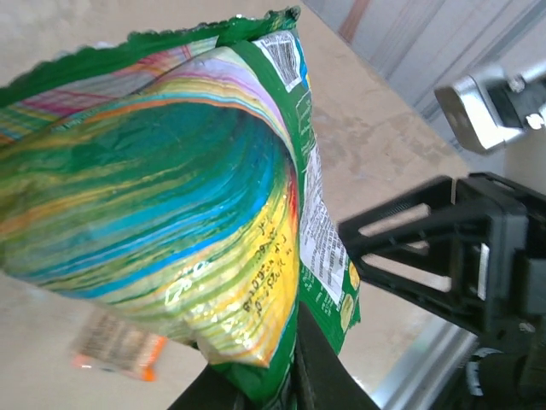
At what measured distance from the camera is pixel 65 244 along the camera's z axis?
0.046 meters

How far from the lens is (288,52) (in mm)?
107

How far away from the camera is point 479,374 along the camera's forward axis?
372 mm

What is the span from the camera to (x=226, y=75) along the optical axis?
6.8 cm

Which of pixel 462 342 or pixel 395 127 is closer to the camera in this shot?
pixel 462 342

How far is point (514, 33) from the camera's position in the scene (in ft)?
1.481

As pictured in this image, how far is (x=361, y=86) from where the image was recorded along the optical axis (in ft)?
1.782

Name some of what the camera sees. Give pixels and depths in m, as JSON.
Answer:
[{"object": "green packet", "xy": [171, 196], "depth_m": 0.051}]

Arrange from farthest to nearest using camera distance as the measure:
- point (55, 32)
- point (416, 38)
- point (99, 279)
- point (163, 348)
point (416, 38), point (55, 32), point (163, 348), point (99, 279)

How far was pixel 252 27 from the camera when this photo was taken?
91 mm

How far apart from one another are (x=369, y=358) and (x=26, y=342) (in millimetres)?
351

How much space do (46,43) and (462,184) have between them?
0.522m

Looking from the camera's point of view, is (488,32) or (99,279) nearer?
(99,279)

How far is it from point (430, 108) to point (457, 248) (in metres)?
0.518

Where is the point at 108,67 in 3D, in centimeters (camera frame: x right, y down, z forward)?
(-3.0, -2.5, 6.1)

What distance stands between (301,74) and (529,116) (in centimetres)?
11.5

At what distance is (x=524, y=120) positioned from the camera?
0.153 metres

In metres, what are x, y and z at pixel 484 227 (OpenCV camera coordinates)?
(0.095, 0.011, 0.146)
